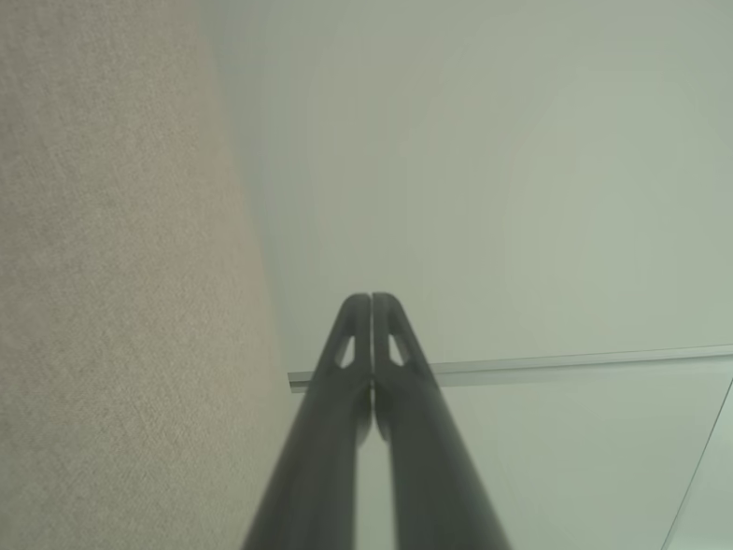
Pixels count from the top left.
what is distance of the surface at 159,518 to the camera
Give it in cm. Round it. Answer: Looks like 25 cm.
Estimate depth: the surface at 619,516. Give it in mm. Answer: Roughly 1050 mm.
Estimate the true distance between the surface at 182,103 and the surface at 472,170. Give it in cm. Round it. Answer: approx 51 cm
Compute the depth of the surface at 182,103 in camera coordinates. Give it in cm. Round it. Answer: Its depth is about 32 cm.
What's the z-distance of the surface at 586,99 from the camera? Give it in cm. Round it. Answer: About 66 cm from the camera.
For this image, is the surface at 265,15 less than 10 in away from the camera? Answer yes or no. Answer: No.
